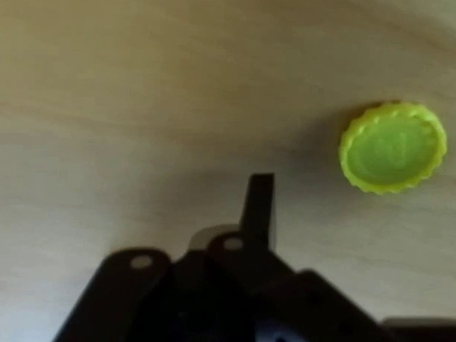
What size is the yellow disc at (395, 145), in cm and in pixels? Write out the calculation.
Physical size ≈ 3.1 cm
Edges: (341, 165), (443, 129)
Apparent size = sqrt((443 - 341)^2 + (165 - 129)^2) = 108 px
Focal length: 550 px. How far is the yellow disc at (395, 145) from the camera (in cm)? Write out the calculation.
Distance = focal length * physical size / apparent size = 550 * 3.1 / 108 = 15.8 cm
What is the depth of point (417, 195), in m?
0.183
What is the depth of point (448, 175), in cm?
17.9
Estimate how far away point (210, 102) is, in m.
0.149
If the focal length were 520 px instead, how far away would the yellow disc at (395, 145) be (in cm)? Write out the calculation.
Distance = focal length * physical size / apparent size = 520 * 3.1 / 108 = 14.9 cm
